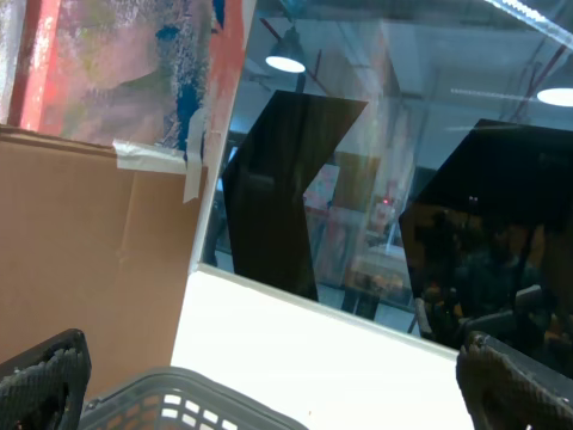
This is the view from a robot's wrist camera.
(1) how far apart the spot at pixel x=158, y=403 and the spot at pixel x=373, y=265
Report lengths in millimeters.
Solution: 463 millimeters or so.
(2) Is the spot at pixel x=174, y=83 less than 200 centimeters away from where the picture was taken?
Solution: Yes
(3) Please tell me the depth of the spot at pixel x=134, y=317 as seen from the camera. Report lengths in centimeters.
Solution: About 74.7 centimeters from the camera.
